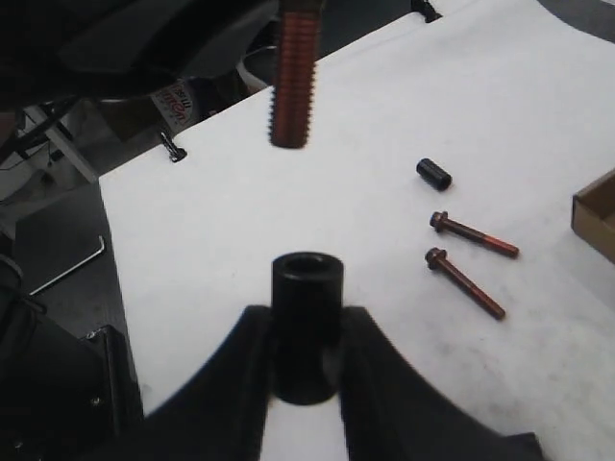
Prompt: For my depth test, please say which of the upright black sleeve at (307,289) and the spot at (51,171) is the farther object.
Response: the spot at (51,171)

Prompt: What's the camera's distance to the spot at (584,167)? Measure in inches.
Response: 16.5in

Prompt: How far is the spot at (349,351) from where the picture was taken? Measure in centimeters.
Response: 10.0cm

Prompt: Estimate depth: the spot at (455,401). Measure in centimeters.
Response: 32.4cm

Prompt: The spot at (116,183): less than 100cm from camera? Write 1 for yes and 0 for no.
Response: 1

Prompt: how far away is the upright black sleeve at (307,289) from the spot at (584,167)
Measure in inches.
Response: 15.9in

